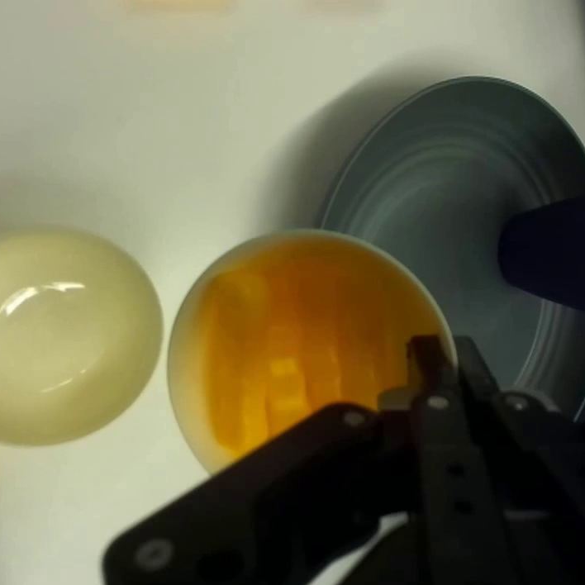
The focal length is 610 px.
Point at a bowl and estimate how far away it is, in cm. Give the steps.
Position in the image: (44, 315)
Opposite edges: (40, 229), (40, 444)
Size in pixels = 444 - 229 = 215 px
Physical size ≈ 8.0 cm
Distance = focal length × physical size / size in pixels = 610 × 8.0 / 215 = 22.7 cm
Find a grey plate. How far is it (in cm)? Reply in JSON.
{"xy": [469, 155], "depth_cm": 36.5}
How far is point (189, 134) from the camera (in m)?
0.279
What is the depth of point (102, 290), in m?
0.243
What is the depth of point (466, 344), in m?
0.162
